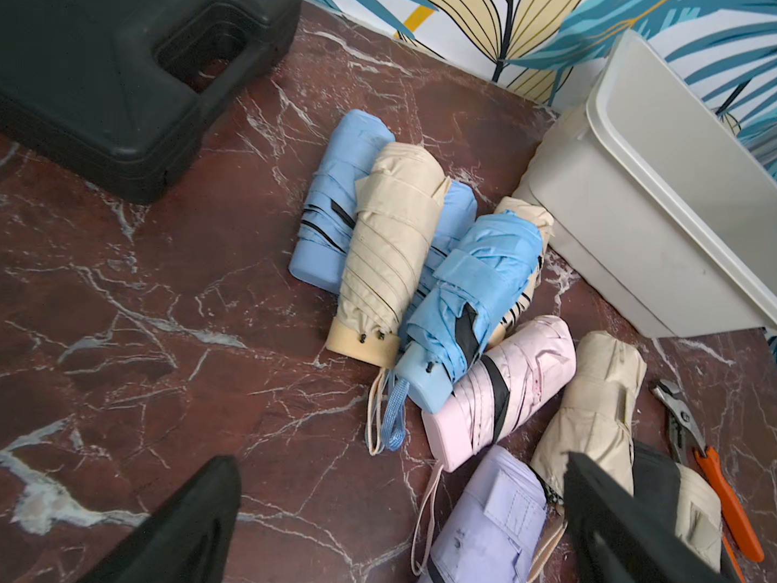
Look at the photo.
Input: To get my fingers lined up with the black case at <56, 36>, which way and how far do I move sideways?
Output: left: 8.1 in
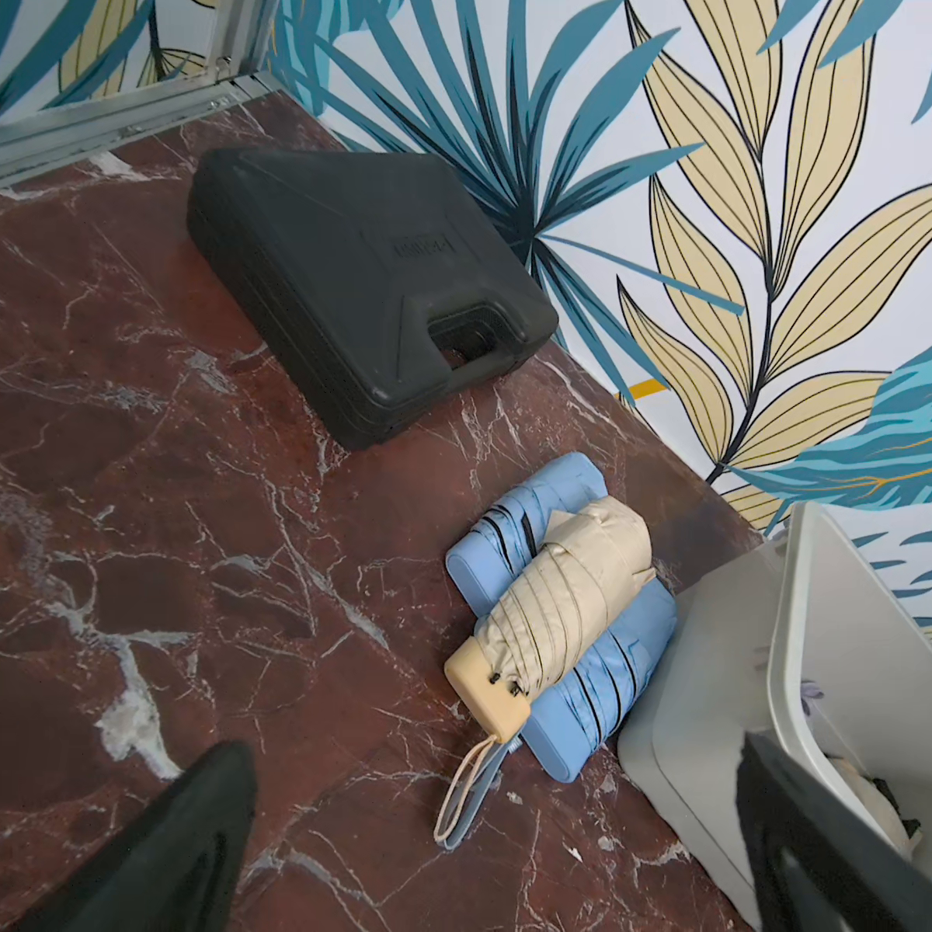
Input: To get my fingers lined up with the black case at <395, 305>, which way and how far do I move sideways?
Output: left: 2.4 in
